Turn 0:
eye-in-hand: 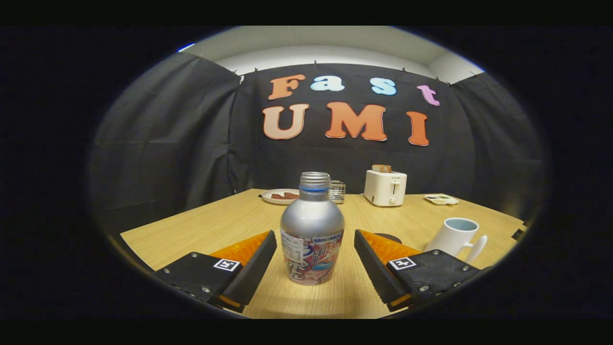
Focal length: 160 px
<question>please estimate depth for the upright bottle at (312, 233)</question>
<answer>Roughly 0.149m from the viewpoint.</answer>
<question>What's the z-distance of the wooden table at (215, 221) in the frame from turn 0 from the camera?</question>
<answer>Maybe 0.406m.</answer>
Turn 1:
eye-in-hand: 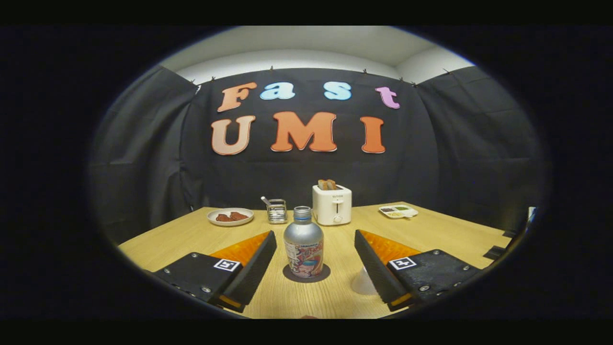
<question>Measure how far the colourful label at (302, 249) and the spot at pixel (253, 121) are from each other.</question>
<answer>About 0.900m apart.</answer>
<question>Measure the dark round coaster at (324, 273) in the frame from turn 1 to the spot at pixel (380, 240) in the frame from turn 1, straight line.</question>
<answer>0.248m</answer>
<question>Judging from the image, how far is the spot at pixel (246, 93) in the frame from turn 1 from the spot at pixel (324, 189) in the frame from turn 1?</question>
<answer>Straight line: 0.893m.</answer>
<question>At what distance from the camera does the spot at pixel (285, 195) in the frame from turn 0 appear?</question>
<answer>Depth: 0.715m.</answer>
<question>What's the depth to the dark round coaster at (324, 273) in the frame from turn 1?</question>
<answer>0.285m or so.</answer>
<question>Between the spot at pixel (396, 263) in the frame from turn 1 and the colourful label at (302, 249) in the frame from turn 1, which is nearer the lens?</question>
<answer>The spot at pixel (396, 263) in the frame from turn 1 sits closer.</answer>
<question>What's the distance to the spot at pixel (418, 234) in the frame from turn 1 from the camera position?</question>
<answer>0.402m.</answer>
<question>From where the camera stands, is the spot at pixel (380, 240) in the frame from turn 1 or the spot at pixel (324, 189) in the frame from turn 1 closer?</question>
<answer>The spot at pixel (380, 240) in the frame from turn 1 is the nearer one.</answer>
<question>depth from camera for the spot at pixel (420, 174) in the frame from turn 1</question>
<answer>I'd say 0.892m.</answer>
